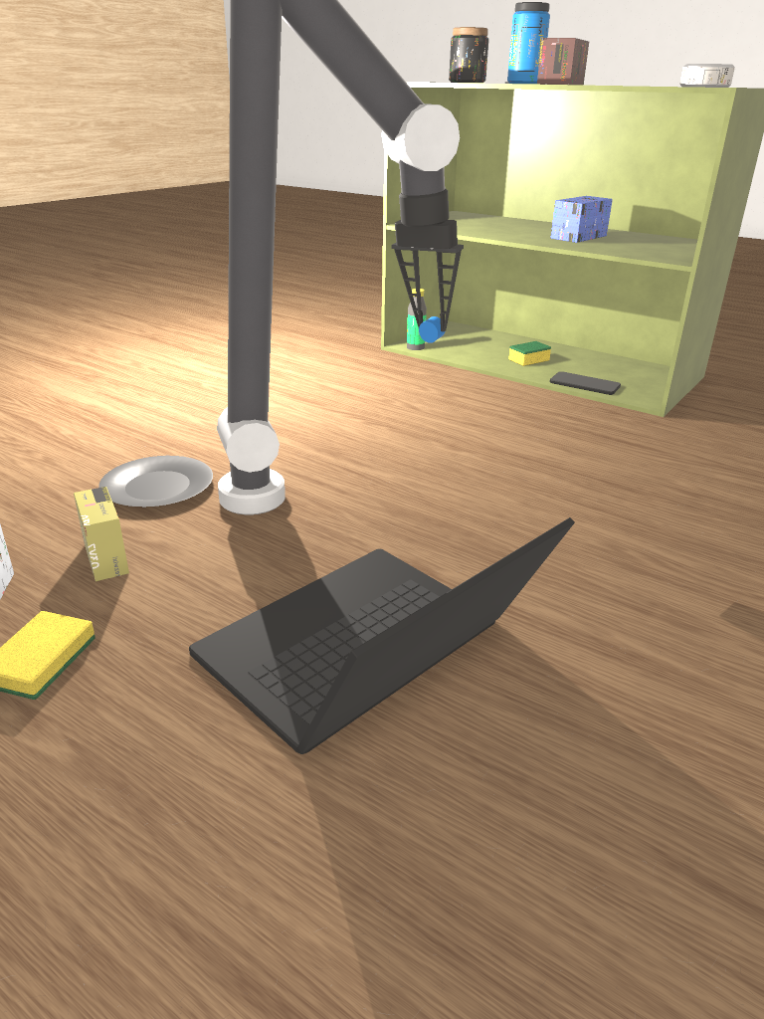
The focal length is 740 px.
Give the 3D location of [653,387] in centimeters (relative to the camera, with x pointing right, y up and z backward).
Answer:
(60.6, 27.2, -165.7)

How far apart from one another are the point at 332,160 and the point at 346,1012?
185.92 inches

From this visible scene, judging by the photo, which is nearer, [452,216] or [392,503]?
[392,503]

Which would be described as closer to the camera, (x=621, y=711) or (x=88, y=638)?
(x=621, y=711)

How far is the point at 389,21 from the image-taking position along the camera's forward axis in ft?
13.072

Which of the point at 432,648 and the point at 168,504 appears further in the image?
the point at 168,504

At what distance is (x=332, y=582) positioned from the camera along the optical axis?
986 millimetres

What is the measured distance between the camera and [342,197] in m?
4.363

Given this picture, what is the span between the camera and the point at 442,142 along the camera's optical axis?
991 millimetres

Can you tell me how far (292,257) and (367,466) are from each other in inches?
71.52

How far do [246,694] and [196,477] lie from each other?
1.760 feet

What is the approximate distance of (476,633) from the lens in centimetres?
90.2

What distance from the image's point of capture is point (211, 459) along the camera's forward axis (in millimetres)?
1328

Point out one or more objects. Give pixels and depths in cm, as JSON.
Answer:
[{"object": "laptop", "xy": [342, 615], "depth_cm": 92.6}, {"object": "cylinder", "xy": [431, 329], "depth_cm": 115.5}]

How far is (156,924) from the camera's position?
59.6 cm

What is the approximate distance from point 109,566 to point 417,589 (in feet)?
1.361

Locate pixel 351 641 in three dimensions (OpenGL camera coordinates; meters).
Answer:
(-0.036, -0.157, -0.882)

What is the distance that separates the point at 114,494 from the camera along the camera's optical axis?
118.8cm
